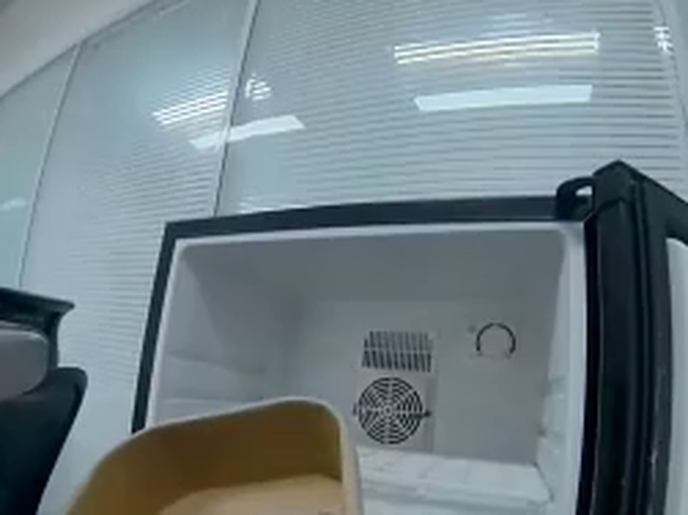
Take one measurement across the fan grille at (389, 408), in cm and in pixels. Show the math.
True size ≈ 8.4 cm
Opposite edges: (373, 381), (408, 439)
Size in the image = √((408 - 373)² + (439 - 381)²) = 68 px
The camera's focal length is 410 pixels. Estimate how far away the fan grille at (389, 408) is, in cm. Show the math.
Distance = focal length × true size / size in the image = 410 × 8.4 / 68 = 50.6 cm
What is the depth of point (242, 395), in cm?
50.8
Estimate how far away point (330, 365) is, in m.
0.56
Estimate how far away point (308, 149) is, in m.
0.94
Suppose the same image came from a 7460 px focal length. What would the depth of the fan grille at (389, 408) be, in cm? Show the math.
Distance = focal length × true size / size in the image = 7460 × 8.4 / 68 = 921.5 cm
